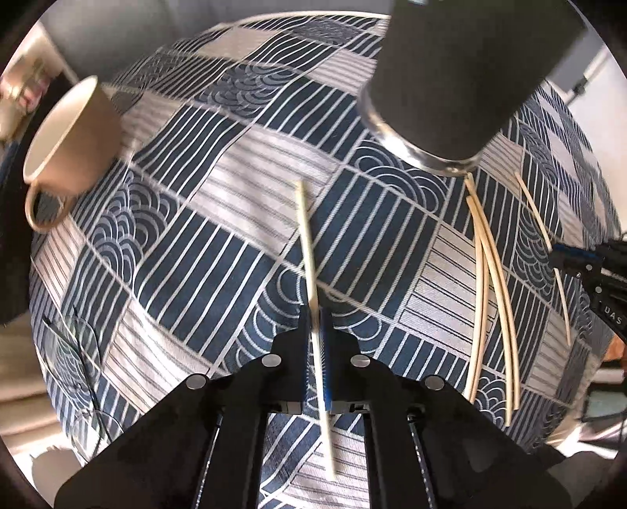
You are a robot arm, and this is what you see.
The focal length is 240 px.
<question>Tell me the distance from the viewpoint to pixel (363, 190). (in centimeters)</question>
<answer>14.1cm.</answer>
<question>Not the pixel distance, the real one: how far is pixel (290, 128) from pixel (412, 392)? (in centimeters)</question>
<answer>16.4cm.</answer>
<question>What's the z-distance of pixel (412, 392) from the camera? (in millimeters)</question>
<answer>65mm.</answer>
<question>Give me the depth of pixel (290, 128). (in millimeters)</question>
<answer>149mm.</answer>
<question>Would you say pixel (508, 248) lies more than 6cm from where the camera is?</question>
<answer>Yep.</answer>
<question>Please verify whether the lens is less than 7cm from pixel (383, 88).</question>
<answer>Nope.</answer>
